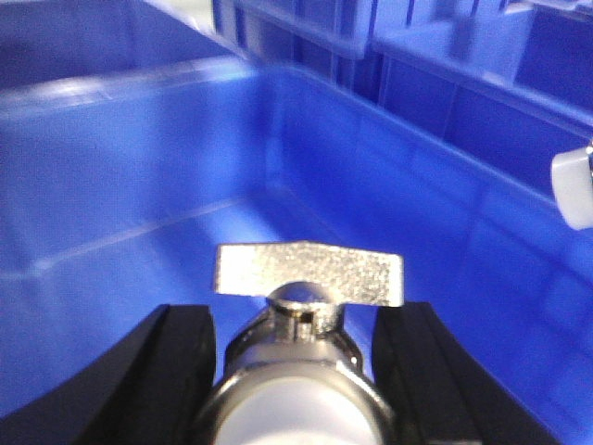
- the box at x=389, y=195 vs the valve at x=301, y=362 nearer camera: the valve
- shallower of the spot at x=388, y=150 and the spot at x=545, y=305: the spot at x=545, y=305
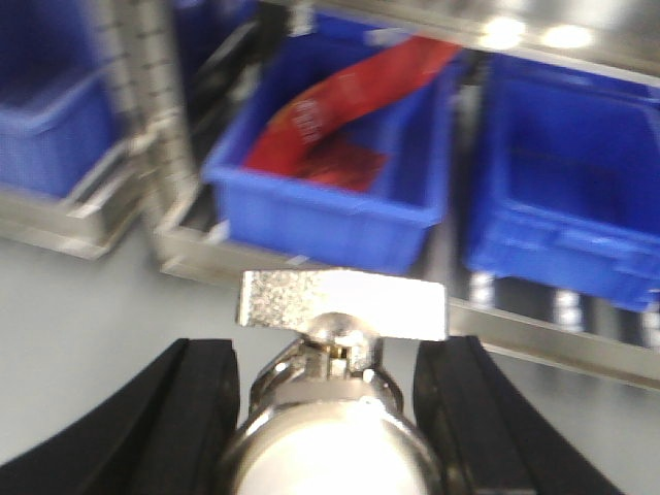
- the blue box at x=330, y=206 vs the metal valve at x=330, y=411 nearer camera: the metal valve
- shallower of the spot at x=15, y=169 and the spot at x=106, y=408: the spot at x=106, y=408
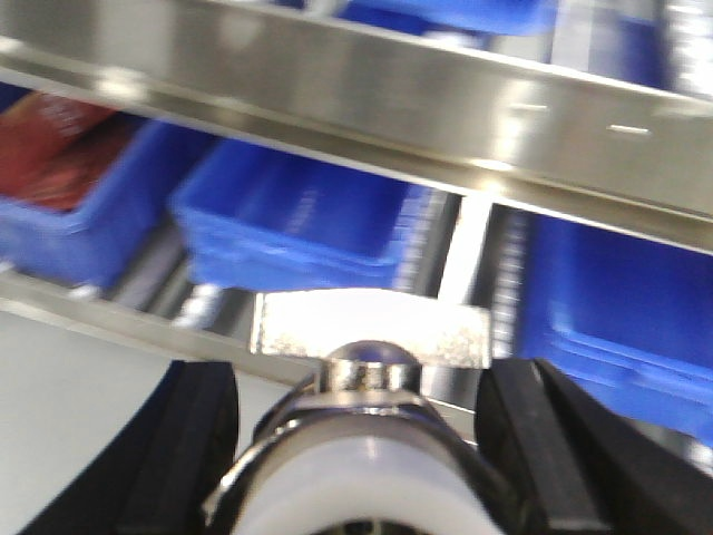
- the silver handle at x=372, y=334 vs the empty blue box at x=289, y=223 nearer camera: the silver handle
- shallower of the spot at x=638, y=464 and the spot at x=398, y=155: the spot at x=638, y=464
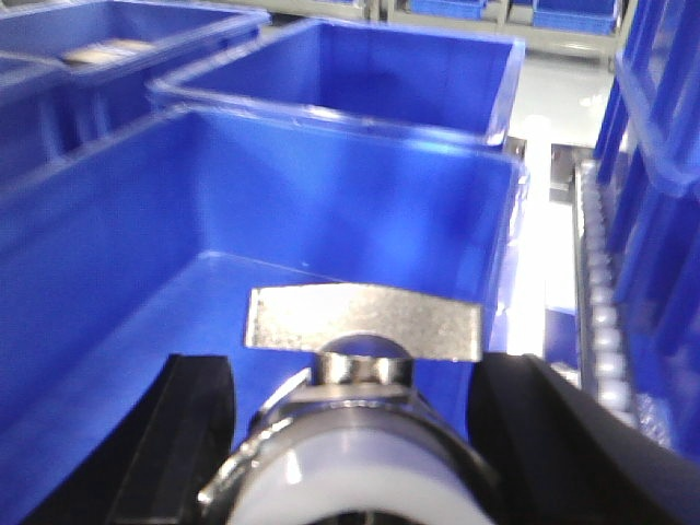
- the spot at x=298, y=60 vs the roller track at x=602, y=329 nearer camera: the roller track at x=602, y=329
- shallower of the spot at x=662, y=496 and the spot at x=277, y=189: the spot at x=662, y=496
